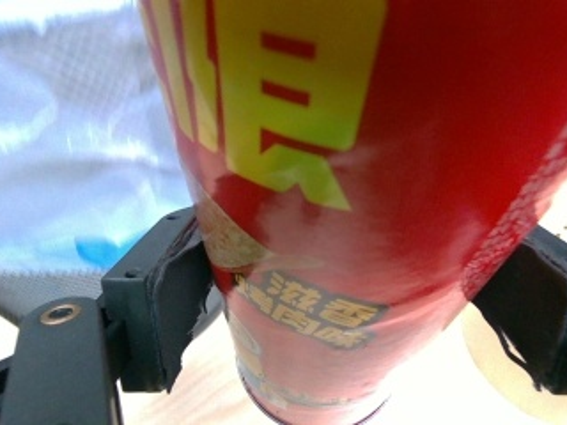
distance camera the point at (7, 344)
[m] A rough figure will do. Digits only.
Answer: 0.32
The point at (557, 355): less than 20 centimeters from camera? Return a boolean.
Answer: true
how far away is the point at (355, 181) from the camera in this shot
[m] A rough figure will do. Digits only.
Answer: 0.04
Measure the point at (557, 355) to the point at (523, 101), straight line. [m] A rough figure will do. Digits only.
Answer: 0.06
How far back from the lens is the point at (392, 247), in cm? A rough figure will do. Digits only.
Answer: 5
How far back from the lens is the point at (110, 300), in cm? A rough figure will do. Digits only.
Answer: 7
